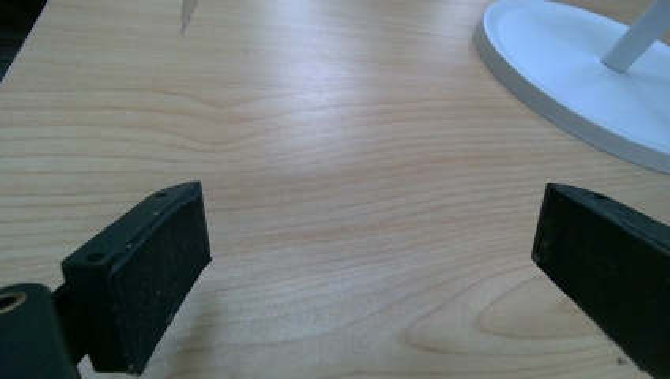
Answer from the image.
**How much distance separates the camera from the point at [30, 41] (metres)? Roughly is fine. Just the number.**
0.17

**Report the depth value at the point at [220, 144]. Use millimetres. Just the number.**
149

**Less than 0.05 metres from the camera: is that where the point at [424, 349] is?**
No.

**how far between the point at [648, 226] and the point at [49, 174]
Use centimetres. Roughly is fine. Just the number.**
18

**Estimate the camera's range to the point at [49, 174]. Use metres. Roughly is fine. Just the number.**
0.12

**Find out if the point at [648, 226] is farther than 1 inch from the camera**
Yes.

